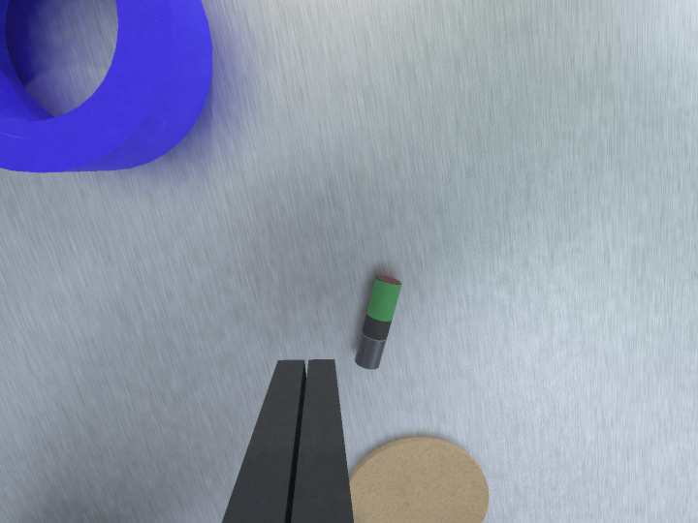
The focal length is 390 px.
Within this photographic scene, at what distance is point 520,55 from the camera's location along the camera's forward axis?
0.622 ft

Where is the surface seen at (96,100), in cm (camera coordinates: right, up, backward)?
(-9.3, 6.0, -14.4)

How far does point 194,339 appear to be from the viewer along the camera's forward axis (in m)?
0.220

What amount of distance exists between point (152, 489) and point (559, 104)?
321 millimetres

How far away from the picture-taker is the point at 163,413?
23.0 centimetres

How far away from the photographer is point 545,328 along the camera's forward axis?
0.739ft

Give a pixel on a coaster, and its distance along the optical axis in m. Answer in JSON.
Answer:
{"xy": [419, 484], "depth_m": 0.244}

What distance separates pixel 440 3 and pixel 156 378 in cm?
24.7

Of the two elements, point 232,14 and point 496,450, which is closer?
point 232,14

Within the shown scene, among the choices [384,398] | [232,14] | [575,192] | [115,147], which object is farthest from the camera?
[384,398]

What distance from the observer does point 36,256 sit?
206mm

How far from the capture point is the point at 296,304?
0.217m

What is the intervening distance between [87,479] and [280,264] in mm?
184

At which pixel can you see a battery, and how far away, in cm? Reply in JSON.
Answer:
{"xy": [377, 322], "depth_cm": 20.6}

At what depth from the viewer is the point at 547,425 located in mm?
241

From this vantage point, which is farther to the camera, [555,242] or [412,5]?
[555,242]

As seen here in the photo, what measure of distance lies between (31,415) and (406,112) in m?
0.272

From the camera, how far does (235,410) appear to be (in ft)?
0.760

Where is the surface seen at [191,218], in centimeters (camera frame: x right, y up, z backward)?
(-8.2, 2.2, -20.3)
